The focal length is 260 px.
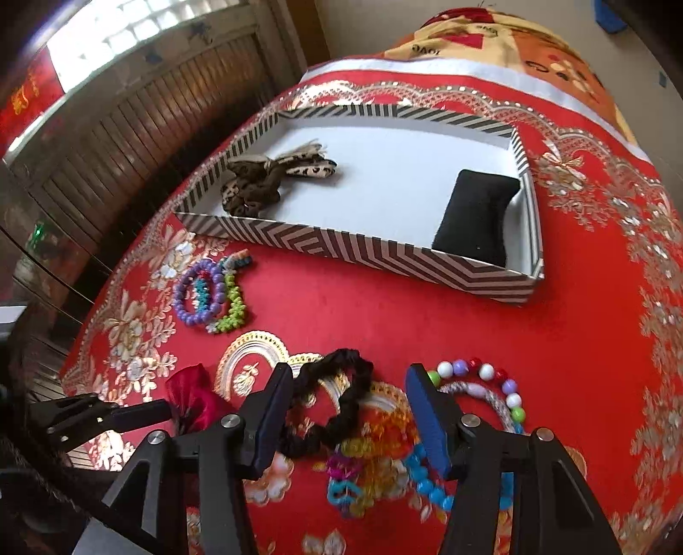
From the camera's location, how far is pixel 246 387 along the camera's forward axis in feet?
0.543

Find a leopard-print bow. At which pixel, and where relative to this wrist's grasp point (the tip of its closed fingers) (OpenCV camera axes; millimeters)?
(273, 175), offset (-71, -164, 106)

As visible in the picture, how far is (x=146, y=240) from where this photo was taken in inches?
11.25

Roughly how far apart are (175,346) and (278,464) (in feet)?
0.443

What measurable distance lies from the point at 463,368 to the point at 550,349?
70 mm

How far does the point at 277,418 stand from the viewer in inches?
3.27

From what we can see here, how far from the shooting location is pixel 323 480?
5.09 inches

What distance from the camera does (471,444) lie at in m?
0.068

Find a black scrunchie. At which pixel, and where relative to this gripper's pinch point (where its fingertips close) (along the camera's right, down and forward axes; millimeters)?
(341, 384), offset (-2, 13, 26)

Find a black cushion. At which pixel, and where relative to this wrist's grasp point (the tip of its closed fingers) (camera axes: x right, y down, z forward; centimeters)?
(477, 213), offset (9.0, -9.7, 2.6)

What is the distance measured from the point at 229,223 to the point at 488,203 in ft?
0.662

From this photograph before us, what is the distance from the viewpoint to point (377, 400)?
147 mm

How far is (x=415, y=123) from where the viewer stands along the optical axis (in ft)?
0.856

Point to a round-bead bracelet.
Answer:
[487,371]

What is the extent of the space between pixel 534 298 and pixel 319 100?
0.433 m

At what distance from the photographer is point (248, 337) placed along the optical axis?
0.602 feet

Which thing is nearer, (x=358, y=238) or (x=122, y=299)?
(x=358, y=238)

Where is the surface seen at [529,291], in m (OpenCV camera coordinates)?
(0.114, -0.007, 0.133)

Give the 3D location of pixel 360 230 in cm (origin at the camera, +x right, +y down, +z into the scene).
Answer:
(1.4, -5.8, 20.7)

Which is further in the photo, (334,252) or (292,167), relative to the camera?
(292,167)

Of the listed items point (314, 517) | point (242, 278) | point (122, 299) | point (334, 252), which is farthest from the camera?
point (122, 299)
